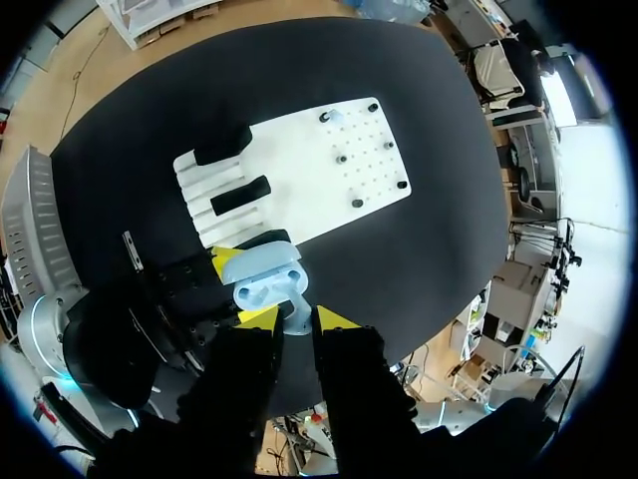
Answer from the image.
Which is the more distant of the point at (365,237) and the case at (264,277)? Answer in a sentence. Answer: Between the point at (365,237) and the case at (264,277), the greater distance from the camera belongs to the point at (365,237).
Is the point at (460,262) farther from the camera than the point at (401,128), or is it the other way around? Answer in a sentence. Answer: Of the two, the point at (460,262) and the point at (401,128), the farther is the point at (460,262).
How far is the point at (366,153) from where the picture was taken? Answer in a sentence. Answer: The distance from the camera to the point at (366,153) is 10.4 inches.
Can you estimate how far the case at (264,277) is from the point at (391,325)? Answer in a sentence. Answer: The segment joining the point at (391,325) and the case at (264,277) has a length of 11.7 inches.
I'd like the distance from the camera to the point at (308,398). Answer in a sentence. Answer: Looking through the camera, the point at (308,398) is about 12.0 inches away.
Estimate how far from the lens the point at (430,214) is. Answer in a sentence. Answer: Judging by eye, the point at (430,214) is 12.2 inches from the camera.
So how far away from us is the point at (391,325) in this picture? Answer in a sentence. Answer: The camera sees the point at (391,325) at a depth of 12.7 inches.
